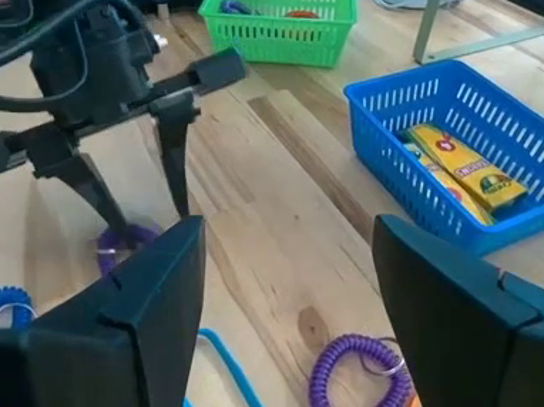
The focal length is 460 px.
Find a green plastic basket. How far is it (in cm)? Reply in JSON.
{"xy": [271, 37], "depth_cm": 45.7}
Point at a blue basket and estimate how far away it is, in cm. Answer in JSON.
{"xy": [439, 94], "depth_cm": 38.7}
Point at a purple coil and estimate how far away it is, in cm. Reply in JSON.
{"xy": [351, 343], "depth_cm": 25.1}
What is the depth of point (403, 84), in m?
0.37
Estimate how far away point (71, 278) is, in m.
0.29
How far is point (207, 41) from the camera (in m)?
0.52
